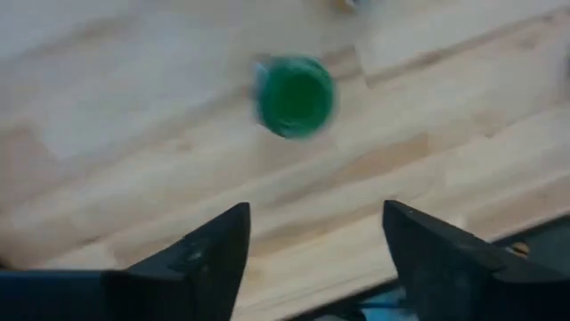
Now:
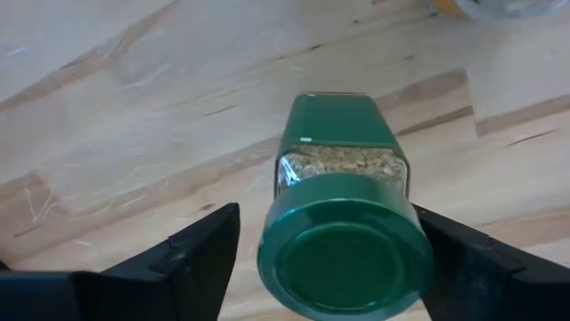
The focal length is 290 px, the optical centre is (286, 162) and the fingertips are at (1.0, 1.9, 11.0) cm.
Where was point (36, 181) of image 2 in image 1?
[24, 130]
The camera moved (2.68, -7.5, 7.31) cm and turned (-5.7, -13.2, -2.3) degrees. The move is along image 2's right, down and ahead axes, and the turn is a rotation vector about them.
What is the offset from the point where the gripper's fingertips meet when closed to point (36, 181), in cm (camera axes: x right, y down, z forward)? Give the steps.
In image 1: (24, 130)
Lens distortion: small
Corrected for the turn = (24, 130) rotated by (5.7, 13.2, 2.3) degrees = (125, 100)
Shift in x = 125 - 36 = 89 px
Pixels from centre = 125 - 286 = -161 px
Depth = (focal length · move right - pixels from centre · move ahead) / shift = (290 · 2.68 - (-161) · 7.31) / 89 = (777.2 - (-1176.91)) / 89 = 1954.11 / 89 = 22.0 cm
Right of the camera ≈ -19.3 cm
Down from the camera ≈ 1.4 cm
From the fingertips = (right, down, depth) - fingertips = (-19.3, 1.4, 22.0) - (1.0, 1.9, 11.0) = (-20.3, -0.5, 11.0) cm
Would the fingertips close on that exact spot? no
